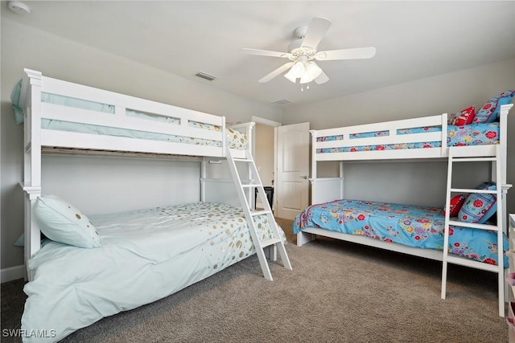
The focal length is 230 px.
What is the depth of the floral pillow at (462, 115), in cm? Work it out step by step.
Opposite edges: (448, 124), (475, 112)
True span ≈ 30.3 cm
Span in the image = √((475 - 448)² + (124 - 112)²) = 30 px
Depth = focal length · true span / span in the image = 230 · 30.3 / 30 = 232.3 cm
